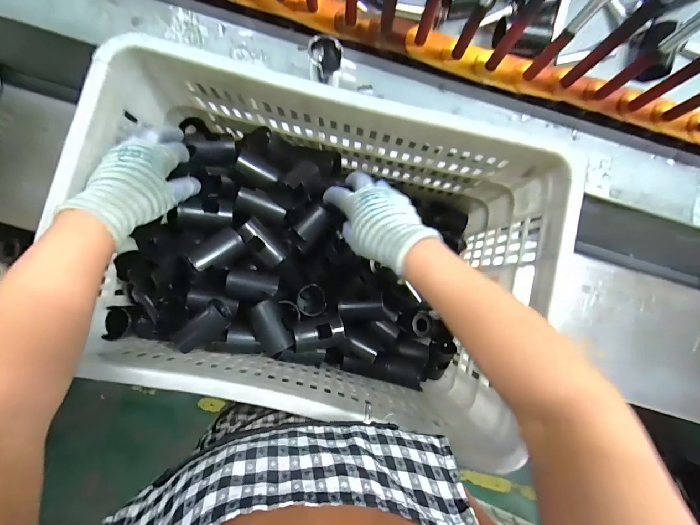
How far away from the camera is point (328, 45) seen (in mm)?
411

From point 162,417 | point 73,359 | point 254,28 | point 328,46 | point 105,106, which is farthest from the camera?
point 162,417

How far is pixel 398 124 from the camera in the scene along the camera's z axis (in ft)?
1.246

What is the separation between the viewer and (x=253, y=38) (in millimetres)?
472

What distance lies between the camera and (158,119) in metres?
0.449

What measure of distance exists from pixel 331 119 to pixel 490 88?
0.238 meters

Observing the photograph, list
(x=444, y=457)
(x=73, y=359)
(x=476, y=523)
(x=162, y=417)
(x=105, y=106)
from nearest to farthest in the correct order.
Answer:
1. (x=476, y=523)
2. (x=444, y=457)
3. (x=73, y=359)
4. (x=105, y=106)
5. (x=162, y=417)

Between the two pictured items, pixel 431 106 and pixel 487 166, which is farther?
pixel 431 106

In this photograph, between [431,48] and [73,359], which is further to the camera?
[431,48]

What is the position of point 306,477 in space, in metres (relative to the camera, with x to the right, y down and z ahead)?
(-0.028, 0.136, 0.214)

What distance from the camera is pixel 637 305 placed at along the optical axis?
64.0 cm

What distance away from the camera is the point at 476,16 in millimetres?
398

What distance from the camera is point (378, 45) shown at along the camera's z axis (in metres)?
0.449

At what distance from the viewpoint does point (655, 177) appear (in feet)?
1.532

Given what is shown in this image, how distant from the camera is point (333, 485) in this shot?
206mm

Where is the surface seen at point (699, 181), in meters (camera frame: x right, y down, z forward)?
(0.484, -0.111, 0.469)

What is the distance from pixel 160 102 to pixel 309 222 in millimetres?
244

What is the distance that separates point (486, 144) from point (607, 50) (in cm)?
17.4

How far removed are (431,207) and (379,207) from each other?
26.5cm

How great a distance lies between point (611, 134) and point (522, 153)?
0.203m

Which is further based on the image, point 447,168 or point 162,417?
point 162,417

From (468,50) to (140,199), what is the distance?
44.3 cm

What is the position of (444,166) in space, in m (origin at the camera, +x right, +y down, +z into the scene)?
(0.126, -0.128, 0.453)
